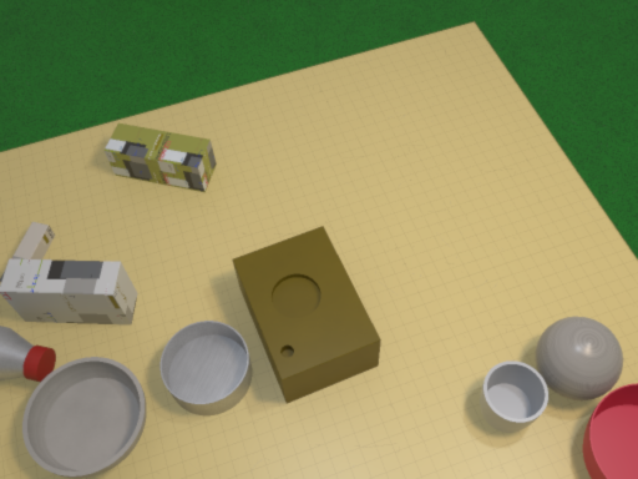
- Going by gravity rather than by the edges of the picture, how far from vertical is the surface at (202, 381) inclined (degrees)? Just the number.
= 90
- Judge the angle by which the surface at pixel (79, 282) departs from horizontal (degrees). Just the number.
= 0
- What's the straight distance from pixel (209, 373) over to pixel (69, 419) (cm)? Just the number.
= 12
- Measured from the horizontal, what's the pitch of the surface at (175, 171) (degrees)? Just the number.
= 90
